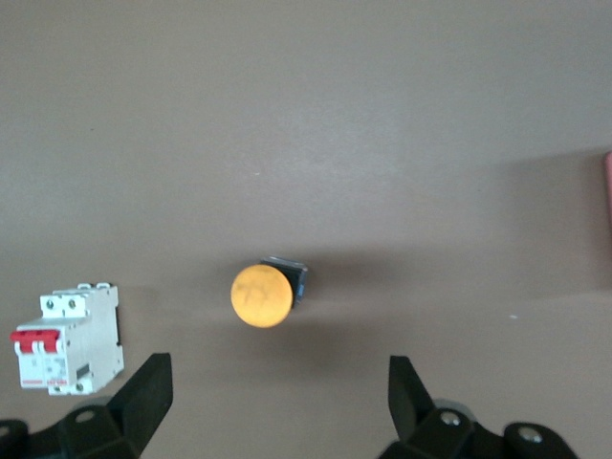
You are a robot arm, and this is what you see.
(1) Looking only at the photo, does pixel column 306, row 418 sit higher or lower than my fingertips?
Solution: Lower.
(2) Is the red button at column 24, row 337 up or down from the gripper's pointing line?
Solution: down
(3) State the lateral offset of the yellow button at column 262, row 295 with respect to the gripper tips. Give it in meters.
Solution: left: 0.017
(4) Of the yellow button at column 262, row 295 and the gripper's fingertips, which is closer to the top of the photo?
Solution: The yellow button at column 262, row 295.
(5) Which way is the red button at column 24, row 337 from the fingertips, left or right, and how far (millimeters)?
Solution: left: 184
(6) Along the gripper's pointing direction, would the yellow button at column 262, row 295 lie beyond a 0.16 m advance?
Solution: Nope.
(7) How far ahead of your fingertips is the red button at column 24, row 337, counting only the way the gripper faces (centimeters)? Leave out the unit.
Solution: 8.8
